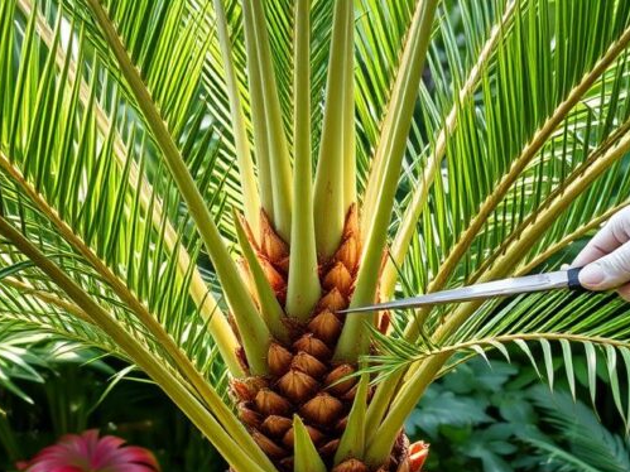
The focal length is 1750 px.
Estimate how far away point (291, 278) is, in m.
1.491
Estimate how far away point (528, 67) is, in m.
1.471
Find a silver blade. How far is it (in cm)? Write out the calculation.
Location: (475, 293)
Opposite edges: (340, 311), (564, 277)
Apparent size = √((564 - 340)² + (311 - 277)²) = 227 px
True size ≈ 18.2 cm
Distance from the camera = focal length × true size / apparent size = 1750 × 18.2 / 227 = 140.3 cm
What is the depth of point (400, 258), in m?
1.573
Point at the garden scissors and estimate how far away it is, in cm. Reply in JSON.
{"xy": [573, 278], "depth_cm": 142.4}
